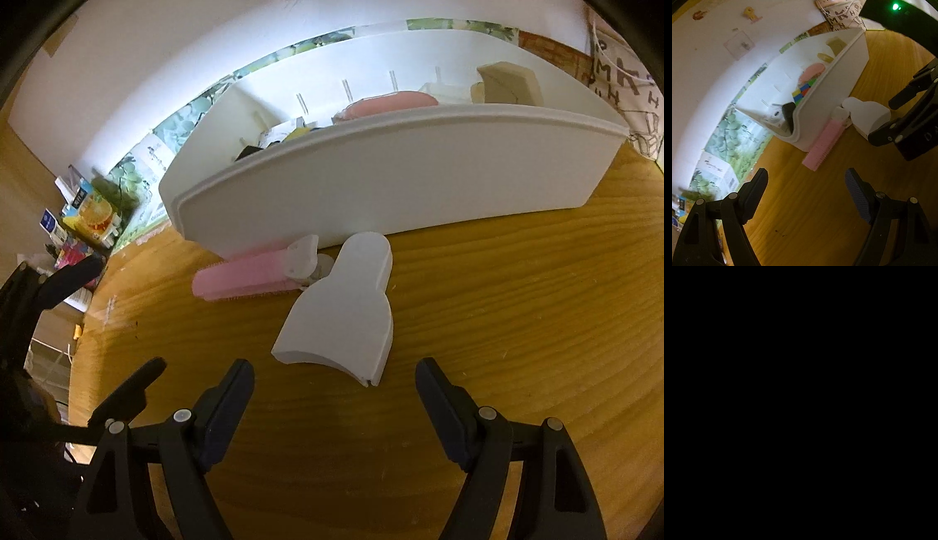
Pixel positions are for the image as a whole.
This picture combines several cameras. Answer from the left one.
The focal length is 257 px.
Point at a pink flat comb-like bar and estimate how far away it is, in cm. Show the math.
Pixel: (243, 275)
Endpoints: (251, 253), (264, 293)
Span in the image = √((264 − 251)² + (293 − 253)²) = 42 px
Real span ≈ 2.7 cm
Distance = focal length × real span ÷ span in the image = 257 × 2.7 ÷ 42 = 16.5 cm
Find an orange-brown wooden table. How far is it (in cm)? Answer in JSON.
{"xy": [498, 332], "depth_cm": 11.6}
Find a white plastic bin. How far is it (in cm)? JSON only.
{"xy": [374, 179], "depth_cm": 11.1}
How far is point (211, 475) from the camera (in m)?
0.127
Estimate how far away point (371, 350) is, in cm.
11.2
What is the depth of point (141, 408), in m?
0.095
